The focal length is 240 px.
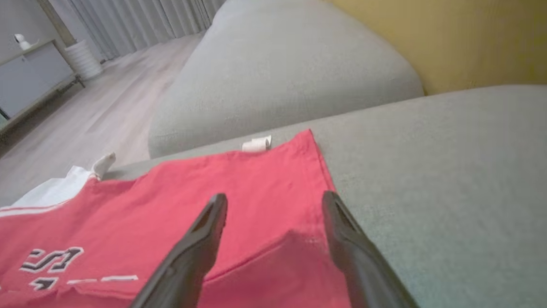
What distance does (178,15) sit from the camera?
3.164 meters

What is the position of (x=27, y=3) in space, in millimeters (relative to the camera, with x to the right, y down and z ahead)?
(-2505, -1544, 2405)

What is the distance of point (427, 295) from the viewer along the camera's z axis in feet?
0.395

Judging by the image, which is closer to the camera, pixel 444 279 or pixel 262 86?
pixel 444 279

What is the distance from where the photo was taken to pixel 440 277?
0.126 metres

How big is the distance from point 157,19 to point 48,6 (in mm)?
1123

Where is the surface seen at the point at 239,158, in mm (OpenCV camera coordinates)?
(-36, 5, 253)

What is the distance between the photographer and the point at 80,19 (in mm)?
3098

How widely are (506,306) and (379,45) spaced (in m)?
0.503

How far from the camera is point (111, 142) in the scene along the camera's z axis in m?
1.306

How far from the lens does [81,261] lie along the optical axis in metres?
0.189

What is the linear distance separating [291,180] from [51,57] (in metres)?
3.017

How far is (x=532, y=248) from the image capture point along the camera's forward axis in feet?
0.419

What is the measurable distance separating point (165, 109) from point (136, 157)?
732 mm

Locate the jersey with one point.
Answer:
[202,200]

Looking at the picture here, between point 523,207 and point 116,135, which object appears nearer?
point 523,207

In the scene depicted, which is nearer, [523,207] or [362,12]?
[523,207]

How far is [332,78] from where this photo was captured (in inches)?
17.21
